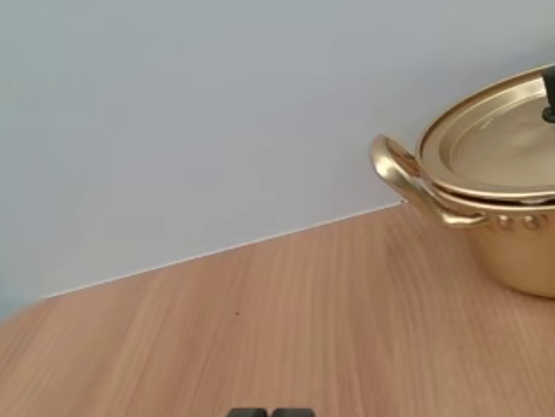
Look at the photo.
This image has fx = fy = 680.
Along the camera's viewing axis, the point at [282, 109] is 48 cm out.
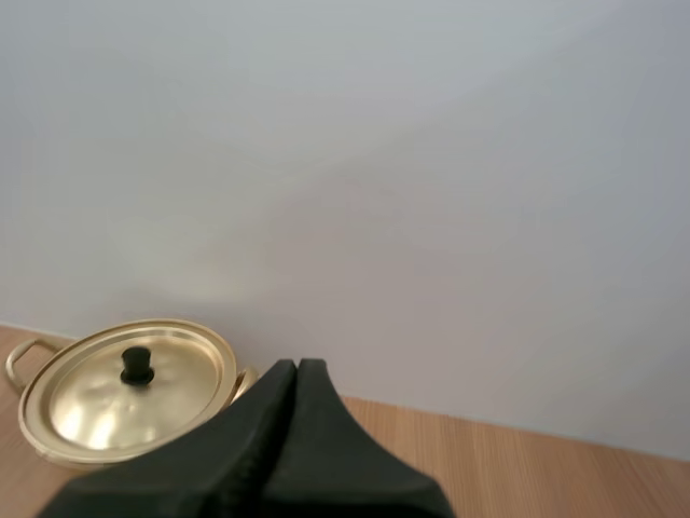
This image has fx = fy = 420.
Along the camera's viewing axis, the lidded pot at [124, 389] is 35 cm out.
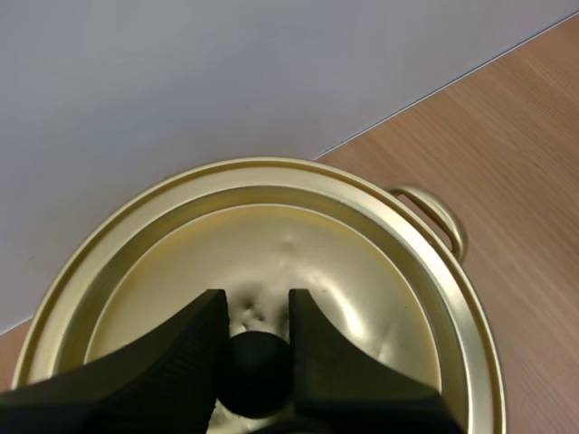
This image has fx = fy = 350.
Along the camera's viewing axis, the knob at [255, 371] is 11 cm out.
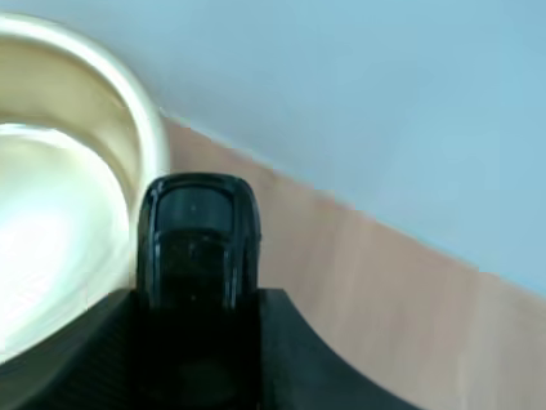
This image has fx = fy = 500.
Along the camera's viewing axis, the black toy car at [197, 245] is 11 cm out.
